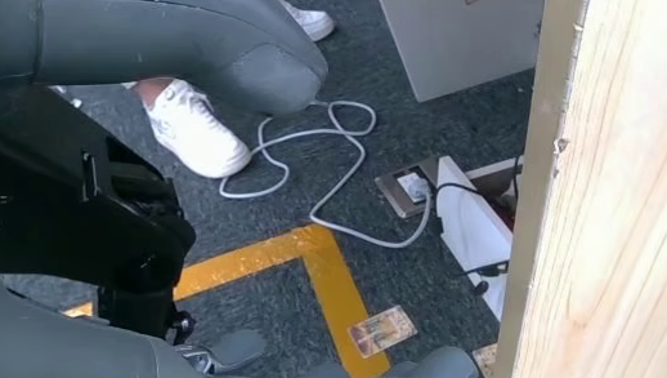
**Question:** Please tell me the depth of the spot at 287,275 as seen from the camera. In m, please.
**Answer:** 0.970

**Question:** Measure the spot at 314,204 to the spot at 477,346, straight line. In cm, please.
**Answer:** 42.4

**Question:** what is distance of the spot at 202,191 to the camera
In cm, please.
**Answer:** 117.2

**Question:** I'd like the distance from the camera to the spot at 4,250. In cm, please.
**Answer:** 37.0

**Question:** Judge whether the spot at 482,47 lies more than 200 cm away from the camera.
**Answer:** No

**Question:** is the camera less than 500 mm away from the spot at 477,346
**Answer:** No

